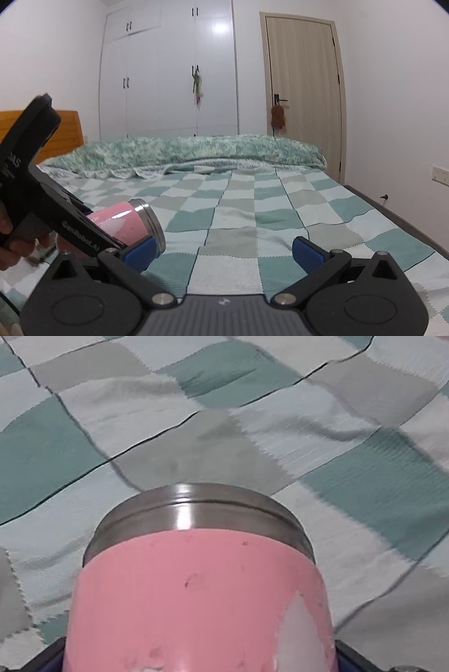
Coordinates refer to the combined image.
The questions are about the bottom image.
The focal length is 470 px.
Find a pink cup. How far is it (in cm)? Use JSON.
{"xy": [192, 646], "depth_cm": 9.9}
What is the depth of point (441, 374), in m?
0.408
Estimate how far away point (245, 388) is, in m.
0.404
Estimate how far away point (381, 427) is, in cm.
36.3
